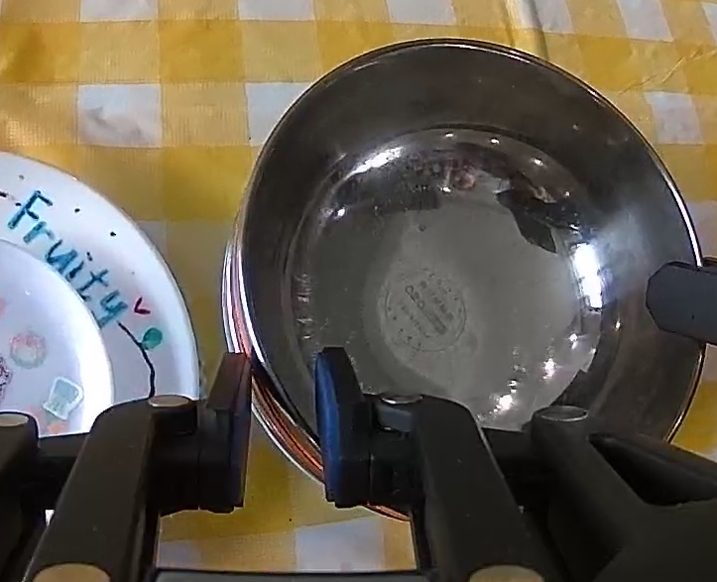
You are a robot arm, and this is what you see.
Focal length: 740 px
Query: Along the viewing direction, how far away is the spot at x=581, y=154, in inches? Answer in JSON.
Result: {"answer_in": 7.8}
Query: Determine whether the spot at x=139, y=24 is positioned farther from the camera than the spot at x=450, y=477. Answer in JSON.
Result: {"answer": true}
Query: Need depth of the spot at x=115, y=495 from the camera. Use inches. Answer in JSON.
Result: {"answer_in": 3.0}
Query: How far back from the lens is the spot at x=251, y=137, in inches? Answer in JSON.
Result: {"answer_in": 10.2}
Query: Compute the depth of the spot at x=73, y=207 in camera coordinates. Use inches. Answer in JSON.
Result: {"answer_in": 8.6}
